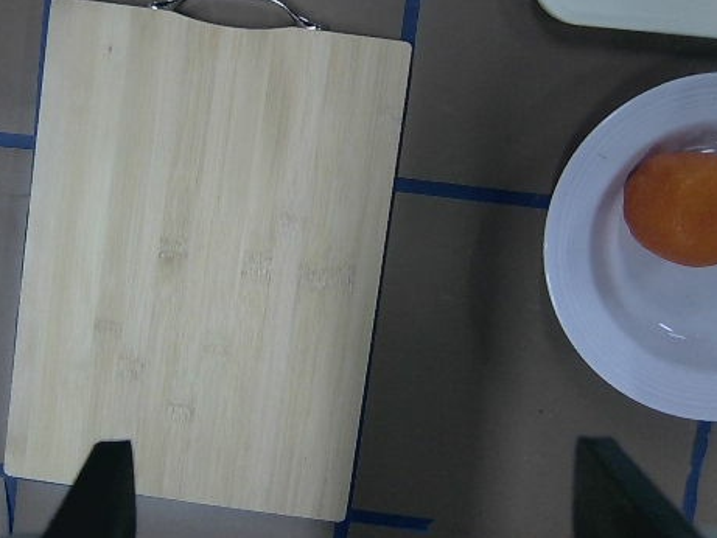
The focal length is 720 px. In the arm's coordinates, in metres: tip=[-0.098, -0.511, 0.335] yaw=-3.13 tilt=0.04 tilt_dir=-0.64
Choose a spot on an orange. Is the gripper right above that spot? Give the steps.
Orange: at (689, 202)
Going straight down, the gripper lands at: (325, 243)
Offset right in the picture ~ 0.218 m
Offset up in the picture ~ 0.031 m
Picture right, in the arm's axes = (cos(yaw), sin(yaw)) = (cos(-3.13), sin(-3.13)) = (-1.000, -0.012)
Picture up, in the arm's axes = (-sin(yaw), cos(yaw)) = (0.012, -1.000)
Move = offset right * picture right + offset up * picture up = 0.218 * (-1.000, -0.012) + 0.031 * (0.012, -1.000) = (-0.218, -0.034) m
New position = tip + move = (-0.098, -0.511) + (-0.218, -0.034) = (-0.316, -0.545) m
Length of the move = sqrt((-0.218)**2 + (-0.034)**2) = 0.221 m
Lined up (within 0.02 m)? 0.221 >= 0.02, so no
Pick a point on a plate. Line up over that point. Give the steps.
Plate: at (683, 339)
Going straight down, the gripper lands at: (325, 243)
Offset right in the picture ~ 0.242 m
Offset up in the picture ~ -0.066 m
Picture right, in the arm's axes = (cos(yaw), sin(yaw)) = (cos(-3.13), sin(-3.13)) = (-1.000, -0.012)
Picture up, in the arm's axes = (-sin(yaw), cos(yaw)) = (0.012, -1.000)
Move = offset right * picture right + offset up * picture up = 0.242 * (-1.000, -0.012) + (-0.066) * (0.012, -1.000) = (-0.243, 0.063) m
New position = tip + move = (-0.098, -0.511) + (-0.243, 0.063) = (-0.341, -0.448) m
Length of the move = sqrt((-0.243)**2 + 0.063**2) = 0.251 m
Lined up to begin with (within 0.02 m)? 0.251 >= 0.02, so no
